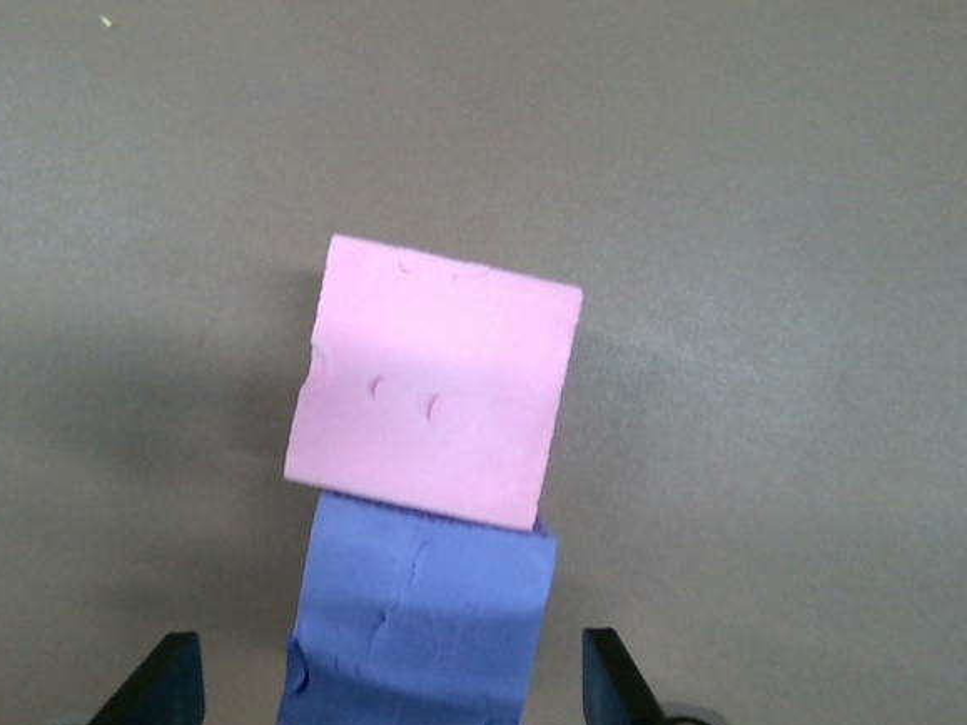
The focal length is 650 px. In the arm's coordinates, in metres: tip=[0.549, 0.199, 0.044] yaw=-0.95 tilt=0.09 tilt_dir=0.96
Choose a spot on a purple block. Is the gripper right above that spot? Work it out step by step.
Purple block: at (411, 632)
Where the gripper would land: (393, 638)
Gap right in the image ≈ 0.004 m
Gap up in the image ≈ 0.004 m
Image right, in the arm's axes = (cos(yaw), sin(yaw)) = (cos(-0.95), sin(-0.95)) = (0.582, -0.813)
Image up, in the arm's axes = (-sin(yaw), cos(yaw)) = (0.813, 0.582)
Move = gap right · image right + gap up · image up = 0.004 · (0.582, -0.813) + 0.004 · (0.813, 0.582) = (0.006, -0.001) m
New position = tip + move = (0.549, 0.199) + (0.006, -0.001) = (0.555, 0.198) m
Distance to move = √(0.006² + (-0.001)²) = 0.006 m
Lined up (within 0.02 m)? 0.006 < 0.02, so yes
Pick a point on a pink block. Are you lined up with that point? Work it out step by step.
Pink block: at (433, 380)
Where the gripper would land: (393, 638)
Gap right in the image ≈ 0.011 m
Gap up in the image ≈ 0.065 m
Image right, in the arm's axes = (cos(yaw), sin(yaw)) = (cos(-0.95), sin(-0.95)) = (0.582, -0.813)
Image up, in the arm's axes = (-sin(yaw), cos(yaw)) = (0.813, 0.582)
Move = gap right · image right + gap up · image up = 0.011 · (0.582, -0.813) + 0.065 · (0.813, 0.582) = (0.059, 0.029) m
New position = tip + move = (0.549, 0.199) + (0.059, 0.029) = (0.608, 0.228) m
Distance to move = √(0.059² + 0.029²) = 0.066 m
Lined up (within 0.02 m)? 0.066 ≥ 0.02, so no
